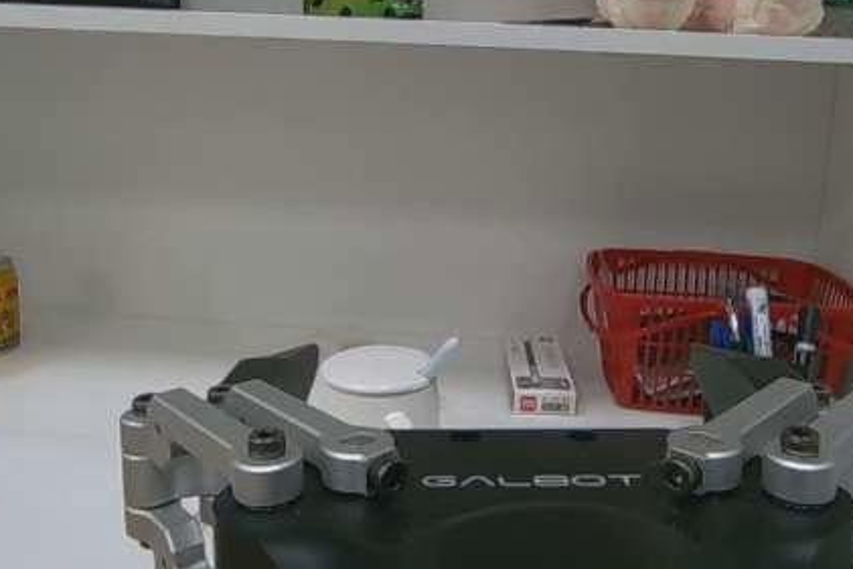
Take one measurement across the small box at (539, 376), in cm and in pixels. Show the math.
Actual size ≈ 6.0 cm
Opposite edges: (508, 380), (569, 374)
Apparent size = √((569 - 508)² + (380 - 374)²) = 61 px
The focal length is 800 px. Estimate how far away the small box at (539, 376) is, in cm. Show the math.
Depth = focal length · actual size / apparent size = 800 · 6.0 / 61 = 78.7 cm
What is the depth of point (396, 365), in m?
0.574
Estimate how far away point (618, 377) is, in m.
0.734
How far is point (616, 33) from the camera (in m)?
0.606
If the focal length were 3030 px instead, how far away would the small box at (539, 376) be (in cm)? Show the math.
Depth = focal length · actual size / apparent size = 3030 · 6.0 / 61 = 298.0 cm
